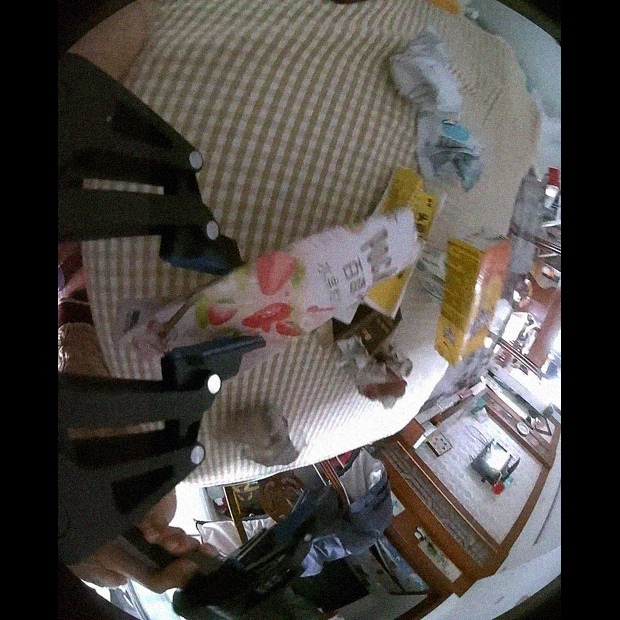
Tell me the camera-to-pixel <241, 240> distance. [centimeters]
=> Roughly 15.1cm.
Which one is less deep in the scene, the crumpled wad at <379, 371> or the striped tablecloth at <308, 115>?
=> The striped tablecloth.
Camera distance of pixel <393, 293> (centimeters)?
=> Roughly 16.6cm.
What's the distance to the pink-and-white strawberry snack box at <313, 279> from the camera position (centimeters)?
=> Roughly 10.9cm.
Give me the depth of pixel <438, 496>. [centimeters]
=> Roughly 167.4cm.
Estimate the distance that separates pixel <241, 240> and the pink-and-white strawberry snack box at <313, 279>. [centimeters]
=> Roughly 7.2cm.
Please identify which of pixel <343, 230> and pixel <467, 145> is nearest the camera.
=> Pixel <343, 230>.
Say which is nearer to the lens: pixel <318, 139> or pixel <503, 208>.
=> Pixel <318, 139>.
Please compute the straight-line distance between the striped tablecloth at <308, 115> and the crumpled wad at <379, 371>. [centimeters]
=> Roughly 22.6cm.
